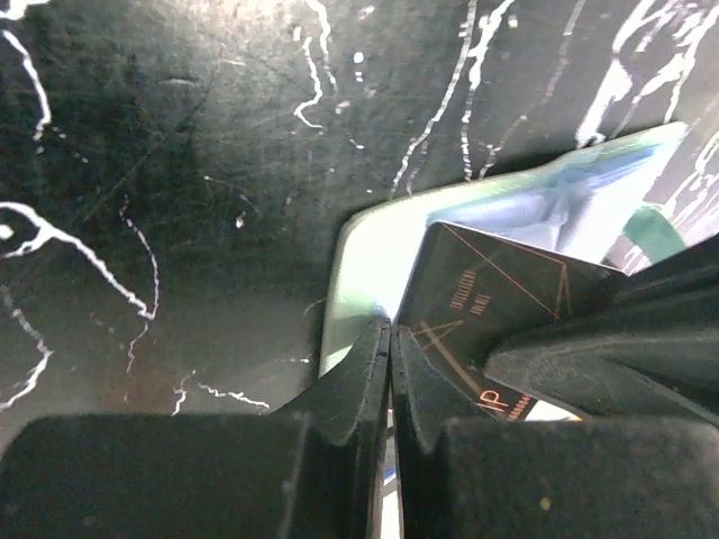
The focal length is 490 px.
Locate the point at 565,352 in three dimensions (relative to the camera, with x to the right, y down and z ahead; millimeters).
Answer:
(57, 23, 129)

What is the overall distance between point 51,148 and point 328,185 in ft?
0.16

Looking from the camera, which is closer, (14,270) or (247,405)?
(14,270)

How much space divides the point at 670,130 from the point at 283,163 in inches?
6.40

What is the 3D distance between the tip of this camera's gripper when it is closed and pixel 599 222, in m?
0.10

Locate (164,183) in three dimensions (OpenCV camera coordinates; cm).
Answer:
(-3.1, -1.4, 8.1)

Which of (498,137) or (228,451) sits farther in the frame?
(498,137)

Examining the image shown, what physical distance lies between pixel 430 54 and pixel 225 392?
101 millimetres

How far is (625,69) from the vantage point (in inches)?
5.27

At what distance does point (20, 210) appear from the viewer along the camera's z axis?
7.2 centimetres

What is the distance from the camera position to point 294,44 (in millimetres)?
76

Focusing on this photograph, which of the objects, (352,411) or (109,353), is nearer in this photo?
(352,411)

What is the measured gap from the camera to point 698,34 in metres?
0.14

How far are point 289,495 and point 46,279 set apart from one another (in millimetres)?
68

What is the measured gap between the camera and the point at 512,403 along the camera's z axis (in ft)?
0.50

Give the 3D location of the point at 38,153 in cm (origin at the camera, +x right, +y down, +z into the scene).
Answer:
(-4.3, -1.5, 6.7)

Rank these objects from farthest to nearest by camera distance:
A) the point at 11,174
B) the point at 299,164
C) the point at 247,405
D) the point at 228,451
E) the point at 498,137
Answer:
1. the point at 247,405
2. the point at 498,137
3. the point at 299,164
4. the point at 11,174
5. the point at 228,451

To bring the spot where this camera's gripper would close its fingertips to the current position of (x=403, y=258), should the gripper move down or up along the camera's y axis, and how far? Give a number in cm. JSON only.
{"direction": "up", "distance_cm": 2.2}

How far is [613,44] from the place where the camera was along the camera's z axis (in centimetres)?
12.2

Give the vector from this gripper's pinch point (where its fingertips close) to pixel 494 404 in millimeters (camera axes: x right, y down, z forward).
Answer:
(35, 25, 5)

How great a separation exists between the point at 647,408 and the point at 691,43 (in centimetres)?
11.4

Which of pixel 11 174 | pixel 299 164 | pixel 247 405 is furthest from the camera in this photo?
pixel 247 405

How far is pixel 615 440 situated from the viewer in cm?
3.1

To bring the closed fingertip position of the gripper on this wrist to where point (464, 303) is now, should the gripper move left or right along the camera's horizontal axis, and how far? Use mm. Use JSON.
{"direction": "right", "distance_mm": 22}

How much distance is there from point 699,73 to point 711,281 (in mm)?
97

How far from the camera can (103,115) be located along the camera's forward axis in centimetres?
6.8

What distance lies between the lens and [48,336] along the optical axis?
0.294ft
